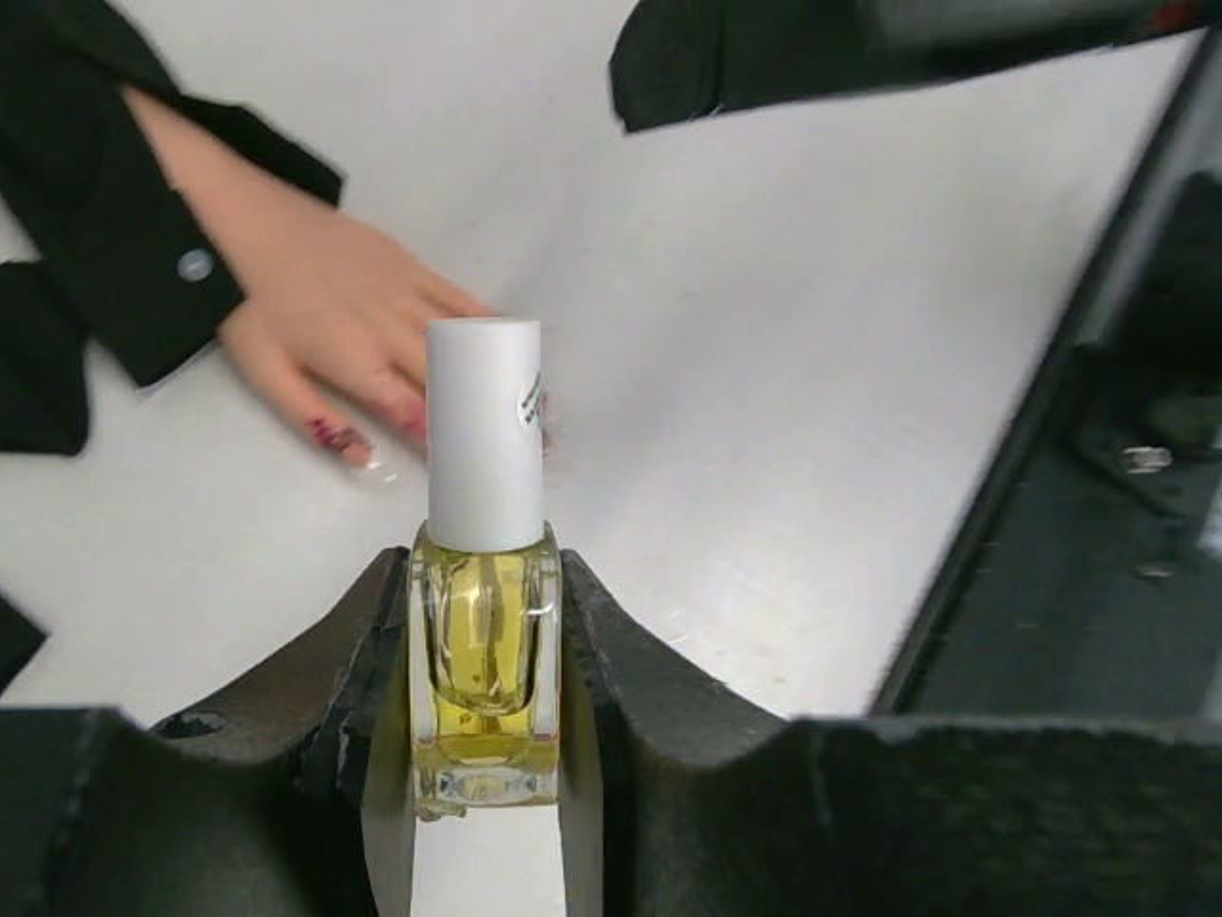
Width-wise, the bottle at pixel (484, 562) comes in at 0.02 metres.
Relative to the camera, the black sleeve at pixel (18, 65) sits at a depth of 0.32 metres.
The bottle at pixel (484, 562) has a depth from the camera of 0.11 metres.
